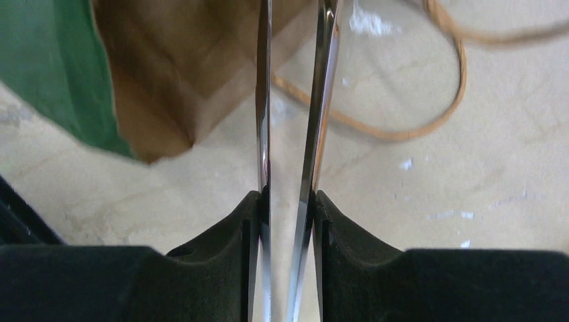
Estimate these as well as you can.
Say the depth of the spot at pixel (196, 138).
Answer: 17.8 centimetres
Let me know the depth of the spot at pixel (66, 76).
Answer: 13.0 centimetres
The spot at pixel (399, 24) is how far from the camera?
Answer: 15.8 centimetres
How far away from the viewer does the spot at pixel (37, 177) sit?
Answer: 18.8 centimetres
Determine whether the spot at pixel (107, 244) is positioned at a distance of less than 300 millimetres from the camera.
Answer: Yes
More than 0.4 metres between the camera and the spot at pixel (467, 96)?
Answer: No
